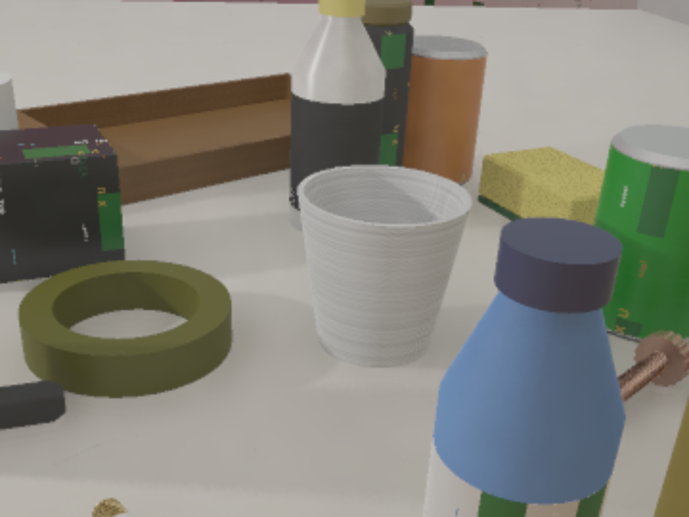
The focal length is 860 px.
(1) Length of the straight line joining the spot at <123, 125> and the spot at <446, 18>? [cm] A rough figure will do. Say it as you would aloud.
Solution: eighty-four centimetres
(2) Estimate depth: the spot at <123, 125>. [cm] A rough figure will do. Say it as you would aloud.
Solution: eighty-two centimetres
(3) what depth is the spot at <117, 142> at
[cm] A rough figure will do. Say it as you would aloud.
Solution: seventy-eight centimetres
